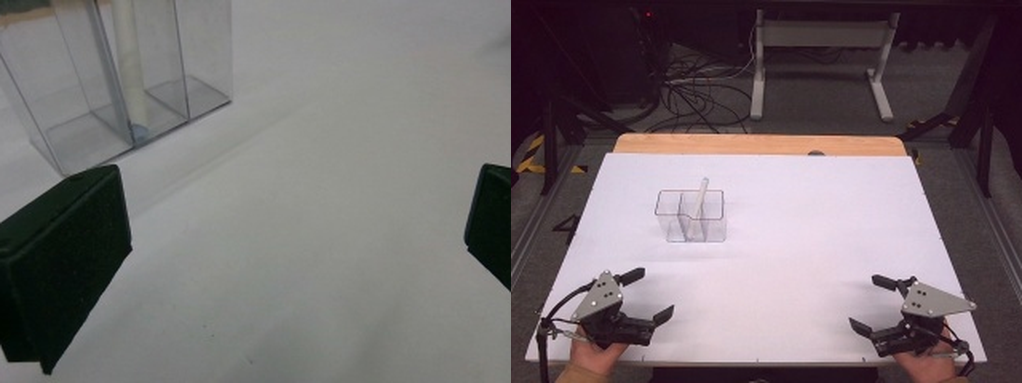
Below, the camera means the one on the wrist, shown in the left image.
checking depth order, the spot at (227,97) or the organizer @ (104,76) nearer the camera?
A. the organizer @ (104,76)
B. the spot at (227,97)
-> A
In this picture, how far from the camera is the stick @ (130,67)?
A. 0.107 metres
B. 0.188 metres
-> B
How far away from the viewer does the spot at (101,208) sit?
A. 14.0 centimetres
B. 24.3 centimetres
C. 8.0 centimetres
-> C
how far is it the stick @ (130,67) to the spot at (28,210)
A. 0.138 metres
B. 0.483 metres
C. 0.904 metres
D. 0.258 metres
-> A
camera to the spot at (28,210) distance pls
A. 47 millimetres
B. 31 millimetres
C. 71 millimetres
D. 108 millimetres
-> C
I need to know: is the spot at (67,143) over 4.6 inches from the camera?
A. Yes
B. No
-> A
